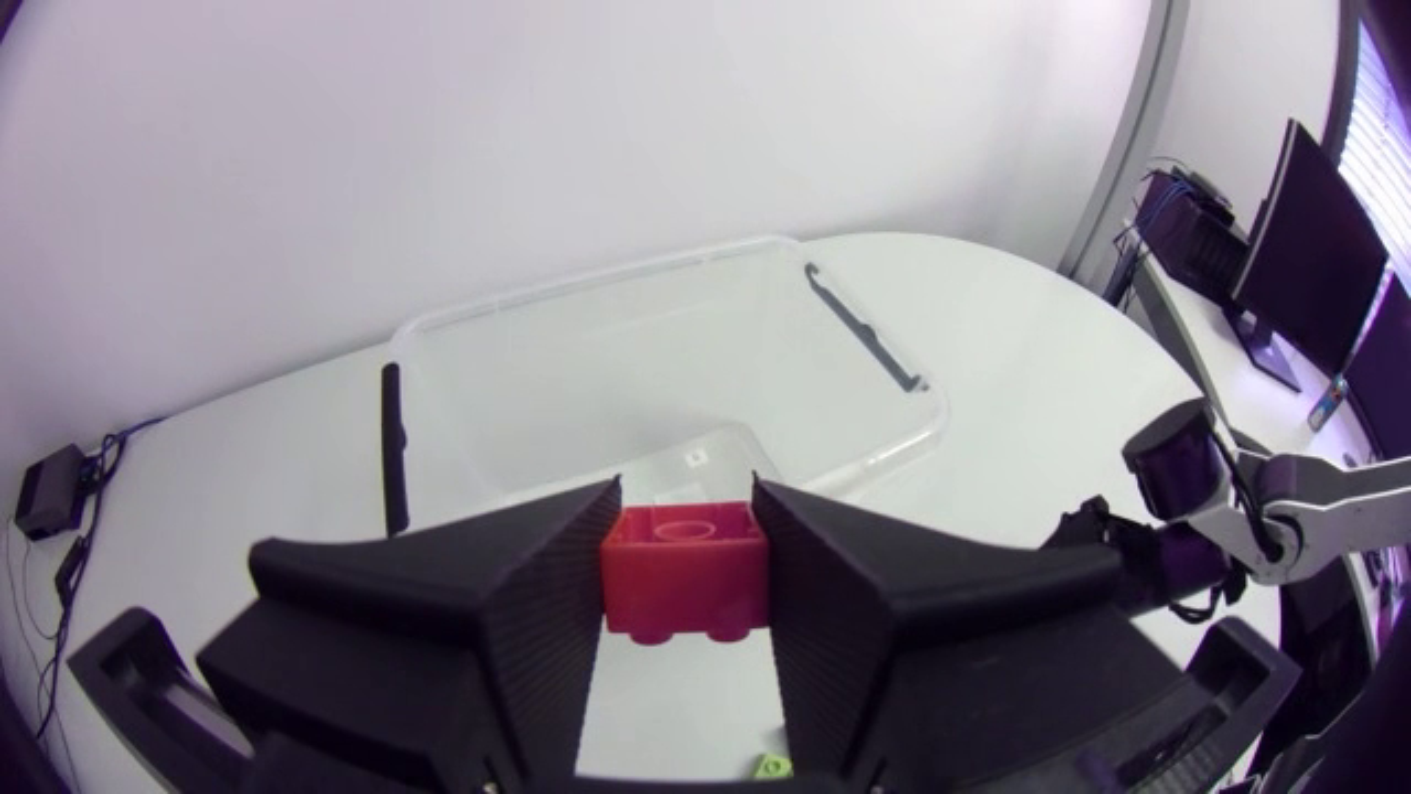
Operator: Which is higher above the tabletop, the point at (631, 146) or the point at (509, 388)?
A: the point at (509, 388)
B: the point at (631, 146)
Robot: B
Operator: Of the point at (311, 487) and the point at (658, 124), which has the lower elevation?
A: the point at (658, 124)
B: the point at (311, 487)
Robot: B
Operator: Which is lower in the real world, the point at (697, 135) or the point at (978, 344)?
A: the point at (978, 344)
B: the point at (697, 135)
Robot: A
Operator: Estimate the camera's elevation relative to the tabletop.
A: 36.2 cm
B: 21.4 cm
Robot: A
